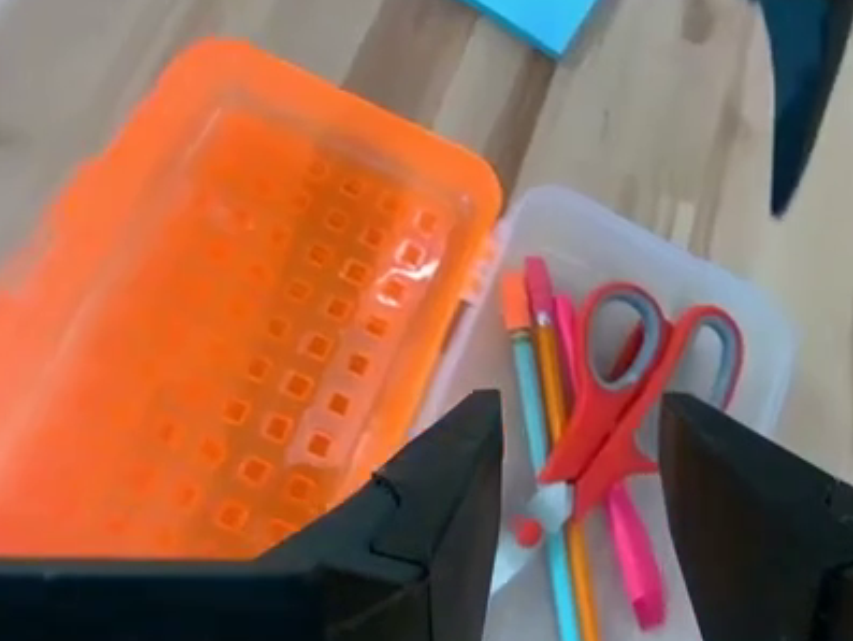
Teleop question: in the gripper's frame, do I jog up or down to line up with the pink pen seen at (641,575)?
Down
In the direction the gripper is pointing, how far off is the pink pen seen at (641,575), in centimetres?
12.9 centimetres
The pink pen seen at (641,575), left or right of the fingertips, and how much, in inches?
Right: 1.4 inches
